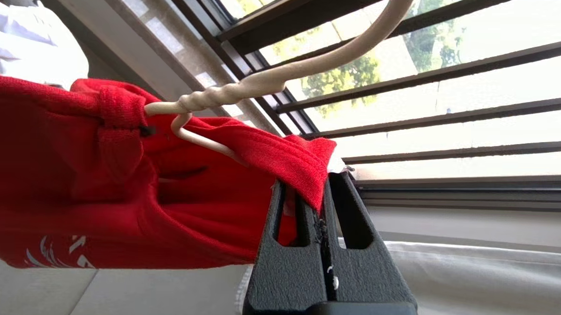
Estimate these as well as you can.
[request] From where the camera sits, does the spot at x=405, y=237 lie nearer than the spot at x=213, y=39? (Y/N)
[reply] N
[request] How far does the spot at x=397, y=213 sit from the spot at x=288, y=12?
[reply] 833 millimeters
[request] Work out how far the spot at x=342, y=139 is from the spot at x=478, y=291.
[reply] 623 millimeters
[request] How far off is the spot at x=514, y=202 from whoever took this picture?
[reply] 966 millimeters
[request] depth of the spot at x=397, y=213 relative to the spot at x=342, y=139, how much more
[reply] 165 millimeters
[request] Tell me how far into the scene the spot at x=478, y=291 sits, measured from the camera.
[reply] 459 millimeters
[request] Give the depth of the spot at x=288, y=12 relative to the camera.
[reply] 706 millimeters
